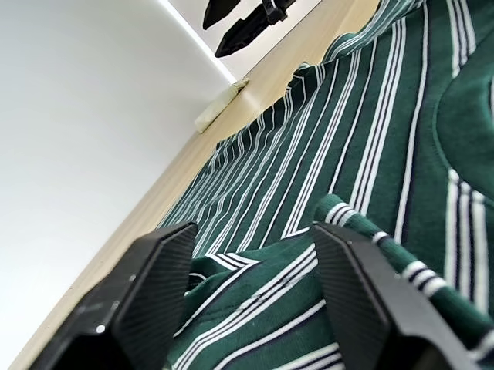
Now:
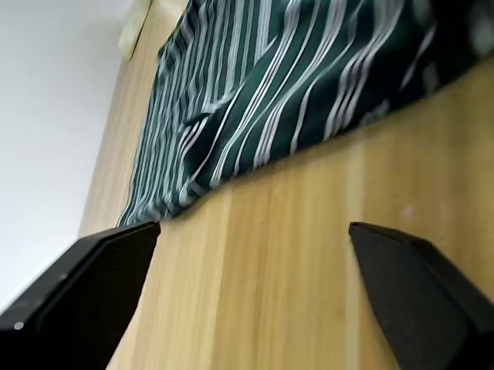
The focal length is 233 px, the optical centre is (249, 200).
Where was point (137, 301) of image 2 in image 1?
on the gripper
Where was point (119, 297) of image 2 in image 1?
on the gripper
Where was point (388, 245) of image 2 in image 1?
on the gripper
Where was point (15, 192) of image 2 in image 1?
[21, 218]
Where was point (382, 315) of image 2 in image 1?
on the gripper
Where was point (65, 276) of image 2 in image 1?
on the gripper
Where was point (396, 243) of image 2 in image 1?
on the gripper
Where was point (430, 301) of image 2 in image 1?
on the gripper
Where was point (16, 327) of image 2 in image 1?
on the gripper
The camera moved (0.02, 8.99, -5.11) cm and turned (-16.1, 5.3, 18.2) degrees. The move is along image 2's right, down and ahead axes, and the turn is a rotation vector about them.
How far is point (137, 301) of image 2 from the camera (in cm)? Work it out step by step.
Same point in image 1: it moves with the camera, so can't triangulate
Depth by eye ≈ 7.8 cm
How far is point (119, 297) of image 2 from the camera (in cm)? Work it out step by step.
Same point in image 1: it moves with the camera, so can't triangulate
Depth by eye ≈ 6.8 cm
